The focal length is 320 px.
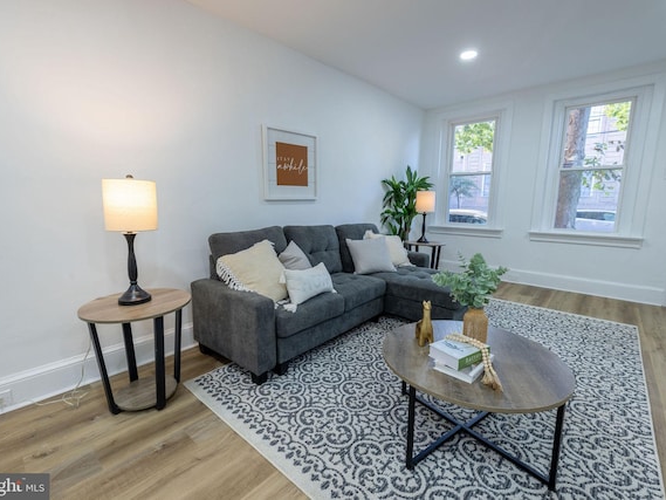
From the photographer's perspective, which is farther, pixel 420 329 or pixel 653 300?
pixel 653 300

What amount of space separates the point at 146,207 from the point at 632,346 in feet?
12.1

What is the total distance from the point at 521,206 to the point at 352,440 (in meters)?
3.98

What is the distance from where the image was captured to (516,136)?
421cm

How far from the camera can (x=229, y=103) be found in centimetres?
263

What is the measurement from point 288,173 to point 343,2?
4.63 feet

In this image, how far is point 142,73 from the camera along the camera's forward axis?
2.16 metres

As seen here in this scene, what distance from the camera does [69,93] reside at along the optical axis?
1.90m

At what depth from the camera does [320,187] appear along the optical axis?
11.4 feet

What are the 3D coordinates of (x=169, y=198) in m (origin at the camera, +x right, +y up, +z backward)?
(-1.19, 0.38, -2.36)

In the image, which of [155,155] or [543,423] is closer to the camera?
[543,423]

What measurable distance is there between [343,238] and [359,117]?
62.0 inches

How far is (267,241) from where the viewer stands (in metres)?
2.55

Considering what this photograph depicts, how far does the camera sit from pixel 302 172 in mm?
3226

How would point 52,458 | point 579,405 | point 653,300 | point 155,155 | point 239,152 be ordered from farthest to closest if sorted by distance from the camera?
point 653,300 > point 239,152 > point 155,155 > point 579,405 > point 52,458

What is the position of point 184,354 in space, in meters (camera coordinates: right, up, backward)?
(-1.13, -0.79, -2.46)

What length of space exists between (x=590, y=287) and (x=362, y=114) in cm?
353

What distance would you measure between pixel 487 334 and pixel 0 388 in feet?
8.75

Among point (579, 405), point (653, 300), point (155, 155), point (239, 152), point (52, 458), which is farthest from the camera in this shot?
point (653, 300)

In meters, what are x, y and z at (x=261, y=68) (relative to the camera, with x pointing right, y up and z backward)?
(-0.62, 1.59, -2.80)

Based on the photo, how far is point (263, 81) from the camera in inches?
112

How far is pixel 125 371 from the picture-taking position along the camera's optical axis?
2232mm

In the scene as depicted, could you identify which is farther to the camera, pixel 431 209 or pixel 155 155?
pixel 431 209
